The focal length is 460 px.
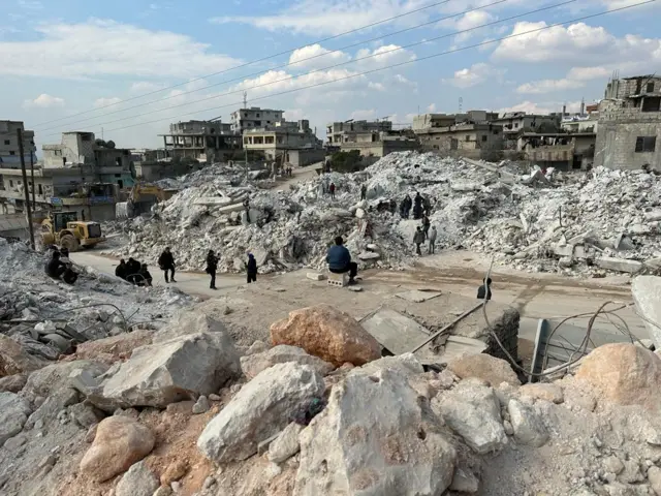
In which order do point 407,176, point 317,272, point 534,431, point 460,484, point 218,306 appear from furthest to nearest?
point 407,176
point 317,272
point 218,306
point 534,431
point 460,484

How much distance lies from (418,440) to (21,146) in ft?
76.5

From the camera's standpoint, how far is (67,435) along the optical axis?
3.41m

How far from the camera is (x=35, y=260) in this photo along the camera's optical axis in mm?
12227

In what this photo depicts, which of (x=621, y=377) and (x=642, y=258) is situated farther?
(x=642, y=258)

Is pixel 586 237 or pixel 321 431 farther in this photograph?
pixel 586 237

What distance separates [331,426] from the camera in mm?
2299

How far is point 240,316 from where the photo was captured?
671cm

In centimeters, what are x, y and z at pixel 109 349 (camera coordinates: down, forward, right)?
(118, 530, -255)

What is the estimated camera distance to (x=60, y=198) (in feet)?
98.7

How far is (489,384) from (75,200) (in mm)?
31686

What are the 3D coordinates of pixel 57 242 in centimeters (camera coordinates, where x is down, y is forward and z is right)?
(-27, 2211, -1317)

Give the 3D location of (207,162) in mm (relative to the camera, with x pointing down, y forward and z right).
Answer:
(-10047, 54094, -14553)

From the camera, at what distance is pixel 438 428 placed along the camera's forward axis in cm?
243

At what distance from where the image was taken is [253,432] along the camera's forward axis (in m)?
2.62

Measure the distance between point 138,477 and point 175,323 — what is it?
2550 mm

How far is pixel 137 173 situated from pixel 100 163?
650 cm

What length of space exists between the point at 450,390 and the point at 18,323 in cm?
678

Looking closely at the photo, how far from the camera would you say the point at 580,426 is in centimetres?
278

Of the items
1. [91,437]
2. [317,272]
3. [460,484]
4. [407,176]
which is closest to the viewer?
[460,484]

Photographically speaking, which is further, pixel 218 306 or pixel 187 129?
pixel 187 129

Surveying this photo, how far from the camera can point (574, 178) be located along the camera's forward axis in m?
27.6

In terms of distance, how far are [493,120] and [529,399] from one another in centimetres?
6081
